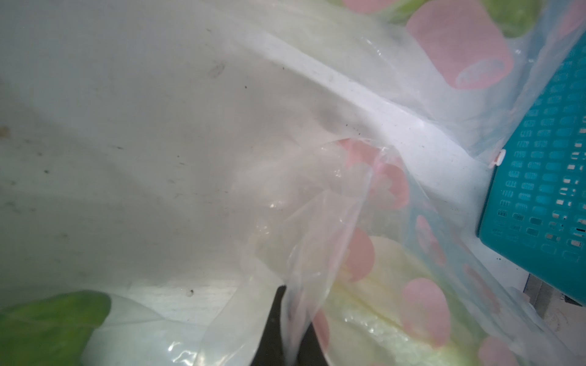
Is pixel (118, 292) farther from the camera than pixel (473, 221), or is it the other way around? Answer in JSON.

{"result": "pixel (473, 221)"}

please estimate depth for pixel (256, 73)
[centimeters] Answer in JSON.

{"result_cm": 10.4}

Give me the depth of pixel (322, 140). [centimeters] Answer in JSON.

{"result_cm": 12.7}

